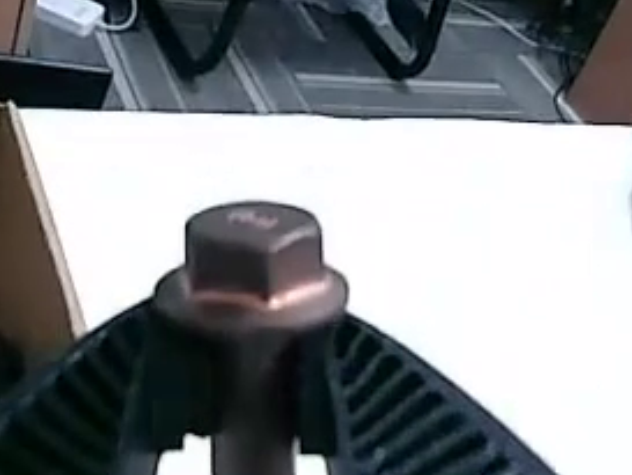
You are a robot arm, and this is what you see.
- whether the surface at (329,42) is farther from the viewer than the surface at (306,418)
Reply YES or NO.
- YES
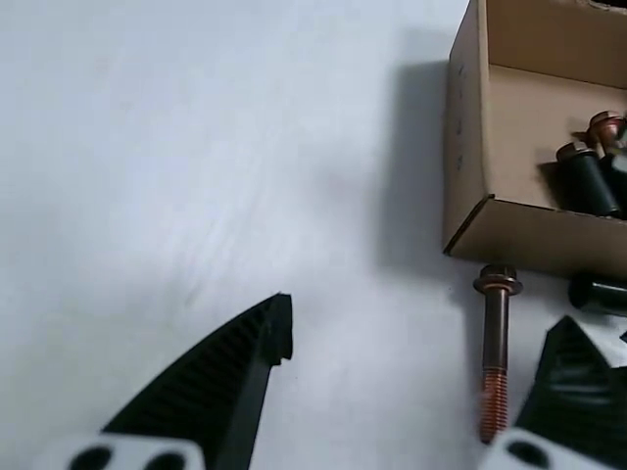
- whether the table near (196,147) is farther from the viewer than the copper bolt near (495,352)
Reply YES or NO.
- YES
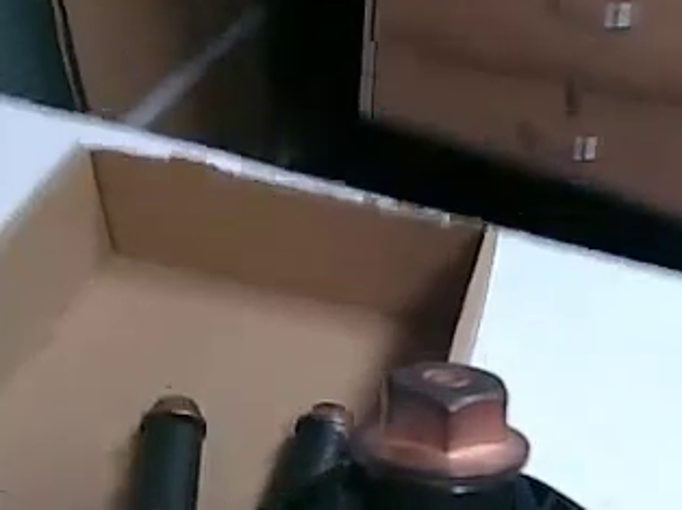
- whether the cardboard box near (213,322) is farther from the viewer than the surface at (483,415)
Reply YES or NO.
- YES
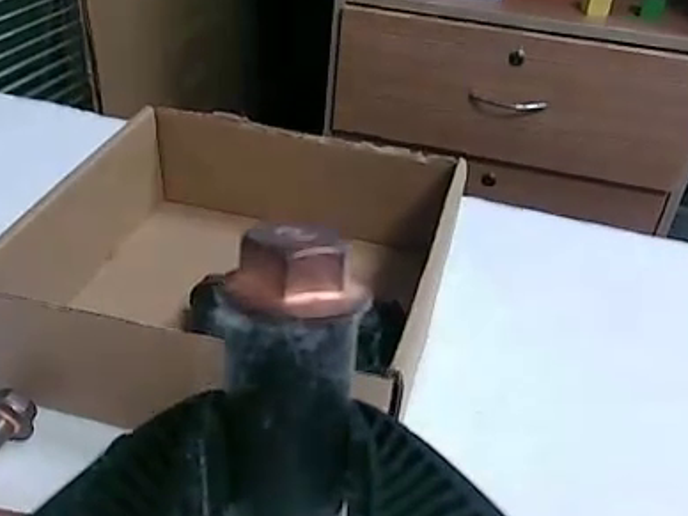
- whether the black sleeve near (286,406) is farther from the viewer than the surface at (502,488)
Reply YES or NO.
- NO
